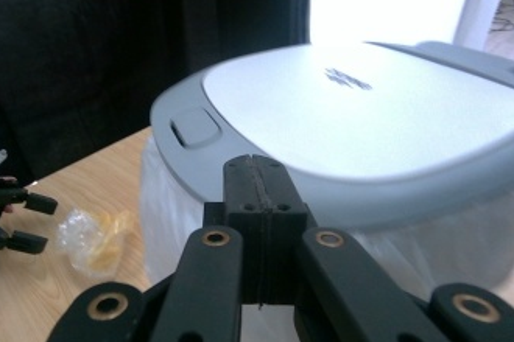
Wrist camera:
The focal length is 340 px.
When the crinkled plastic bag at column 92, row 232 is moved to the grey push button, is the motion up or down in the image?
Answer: Up
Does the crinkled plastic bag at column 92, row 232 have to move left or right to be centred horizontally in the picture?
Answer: Right
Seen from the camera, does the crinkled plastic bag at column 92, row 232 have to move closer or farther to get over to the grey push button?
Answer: Closer
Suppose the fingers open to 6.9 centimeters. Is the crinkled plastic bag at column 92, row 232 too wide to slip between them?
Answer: Yes
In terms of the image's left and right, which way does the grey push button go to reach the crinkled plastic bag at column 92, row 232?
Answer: Left
